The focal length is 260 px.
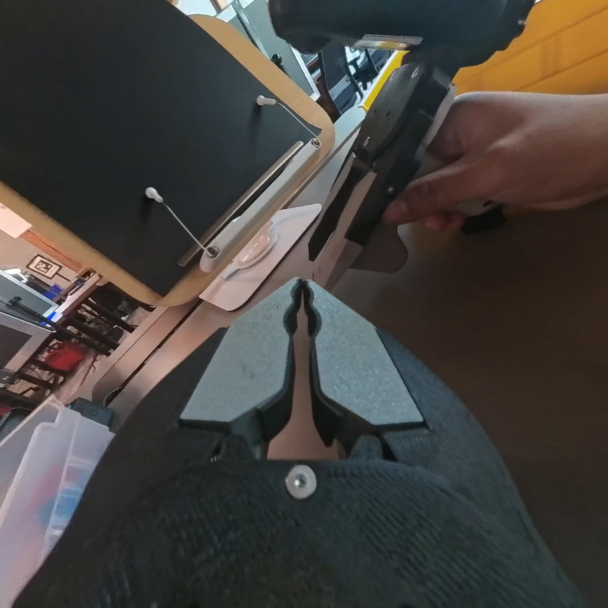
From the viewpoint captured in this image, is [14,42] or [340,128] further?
[340,128]

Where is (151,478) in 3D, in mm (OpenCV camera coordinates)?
(-32, 37, 54)

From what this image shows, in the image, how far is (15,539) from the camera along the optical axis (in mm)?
124

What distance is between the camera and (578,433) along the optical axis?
0.11 m

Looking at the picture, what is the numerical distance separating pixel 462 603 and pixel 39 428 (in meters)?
0.24

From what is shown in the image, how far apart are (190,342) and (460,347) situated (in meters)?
0.33

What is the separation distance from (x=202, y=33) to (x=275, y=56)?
0.56 meters

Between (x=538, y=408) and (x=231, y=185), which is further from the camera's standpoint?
(x=231, y=185)

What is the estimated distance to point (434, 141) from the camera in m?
0.16

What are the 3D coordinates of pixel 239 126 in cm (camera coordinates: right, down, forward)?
(-7.7, -21.2, 30.5)

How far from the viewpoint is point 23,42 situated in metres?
0.27

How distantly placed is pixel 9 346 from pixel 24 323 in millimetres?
53

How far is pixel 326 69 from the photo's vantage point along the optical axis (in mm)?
2207

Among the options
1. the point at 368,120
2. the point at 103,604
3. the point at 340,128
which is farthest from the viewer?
the point at 340,128

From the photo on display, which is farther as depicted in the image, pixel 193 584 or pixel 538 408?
pixel 538 408

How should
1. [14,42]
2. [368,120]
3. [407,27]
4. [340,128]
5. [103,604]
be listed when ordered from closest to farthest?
[103,604] → [407,27] → [368,120] → [14,42] → [340,128]

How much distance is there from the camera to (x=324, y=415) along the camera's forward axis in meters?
0.07

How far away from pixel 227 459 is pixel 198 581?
1.9 cm

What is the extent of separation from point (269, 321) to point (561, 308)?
0.536 feet

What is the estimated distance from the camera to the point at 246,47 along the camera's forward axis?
330 mm

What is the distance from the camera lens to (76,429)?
199 mm

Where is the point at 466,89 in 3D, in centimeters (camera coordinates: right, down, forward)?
(14.9, -19.6, 23.3)

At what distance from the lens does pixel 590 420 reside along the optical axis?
0.363ft
